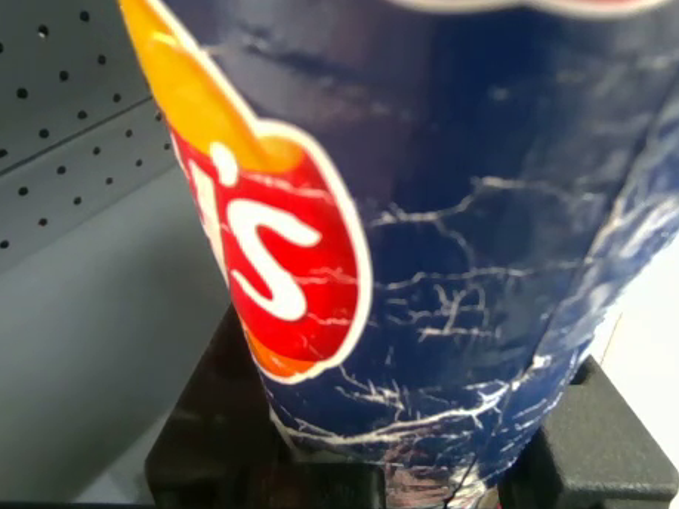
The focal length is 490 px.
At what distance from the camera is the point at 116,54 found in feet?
0.967

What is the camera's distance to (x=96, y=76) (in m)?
0.291

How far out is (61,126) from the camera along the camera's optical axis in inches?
11.26

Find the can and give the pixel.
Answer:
(462, 255)

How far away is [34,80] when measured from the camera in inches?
10.39

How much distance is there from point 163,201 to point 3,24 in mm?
137

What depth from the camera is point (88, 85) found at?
0.289 m

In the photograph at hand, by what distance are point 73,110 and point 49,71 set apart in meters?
0.025

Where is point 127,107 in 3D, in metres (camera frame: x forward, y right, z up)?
(0.317, -0.138, 0.096)

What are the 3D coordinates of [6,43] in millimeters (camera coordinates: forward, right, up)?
(246, -169, 107)

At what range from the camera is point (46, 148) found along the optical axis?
0.285 m

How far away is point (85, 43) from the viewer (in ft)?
0.909

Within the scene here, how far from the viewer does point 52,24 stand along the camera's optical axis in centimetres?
25.9

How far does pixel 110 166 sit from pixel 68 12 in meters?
0.094
